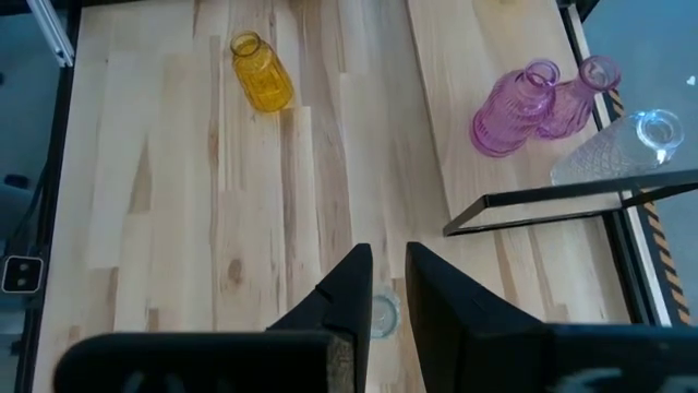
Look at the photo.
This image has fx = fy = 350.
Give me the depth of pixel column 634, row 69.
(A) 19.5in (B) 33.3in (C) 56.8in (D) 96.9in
C
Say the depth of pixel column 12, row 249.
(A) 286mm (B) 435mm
B
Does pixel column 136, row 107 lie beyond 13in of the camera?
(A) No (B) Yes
B
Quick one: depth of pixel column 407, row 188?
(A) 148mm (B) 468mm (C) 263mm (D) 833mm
B
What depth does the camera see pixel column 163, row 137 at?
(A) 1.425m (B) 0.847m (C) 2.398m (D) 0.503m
D
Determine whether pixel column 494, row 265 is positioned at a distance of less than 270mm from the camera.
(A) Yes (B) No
B
